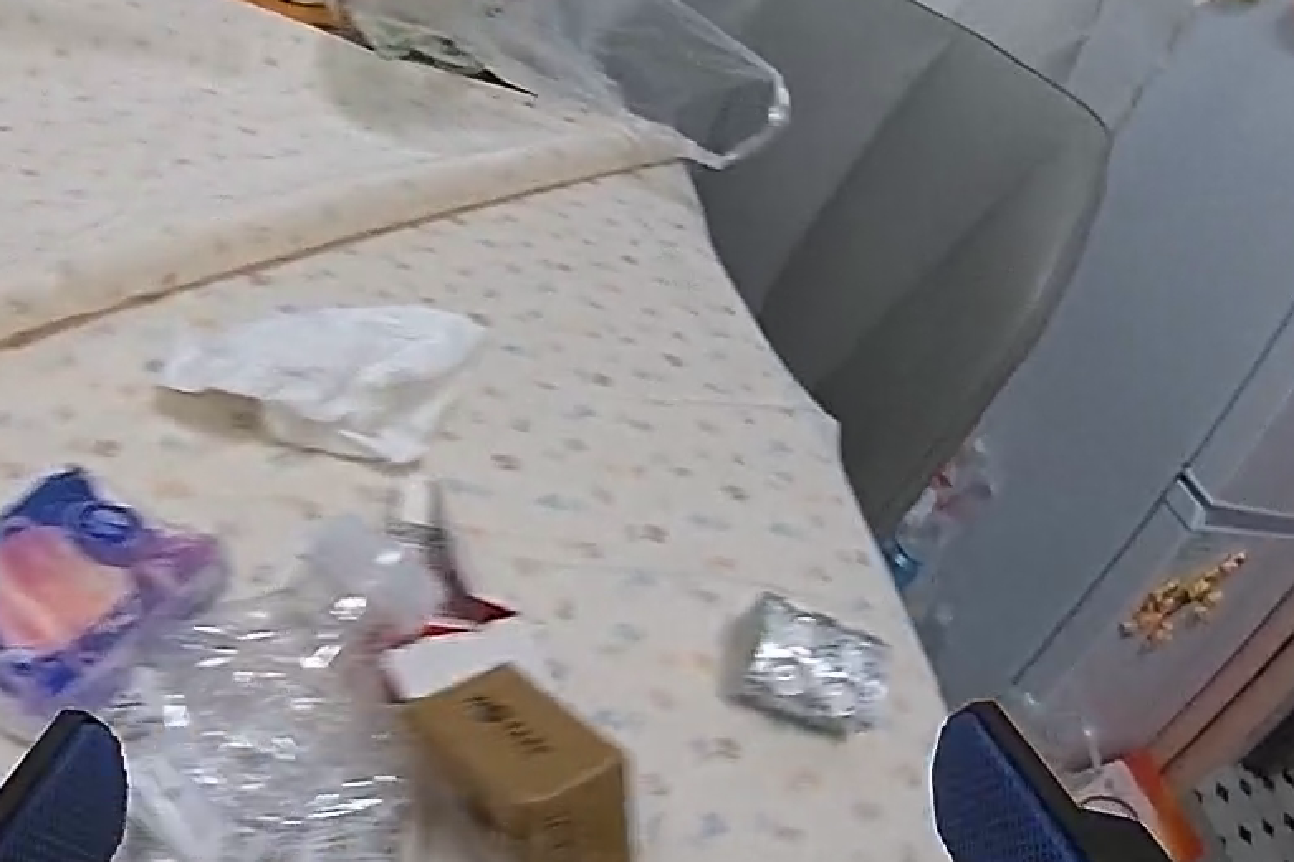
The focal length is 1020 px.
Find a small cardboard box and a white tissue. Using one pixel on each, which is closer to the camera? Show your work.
Small cardboard box: at (538, 780), depth ≈ 18.2 cm
White tissue: at (336, 378), depth ≈ 29.7 cm
Compare the depths: 18.2 < 29.7
Closer: small cardboard box
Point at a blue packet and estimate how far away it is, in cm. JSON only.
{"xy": [60, 594], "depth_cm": 21.8}
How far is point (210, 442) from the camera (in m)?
0.30
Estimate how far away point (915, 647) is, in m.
0.34
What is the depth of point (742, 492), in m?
0.38
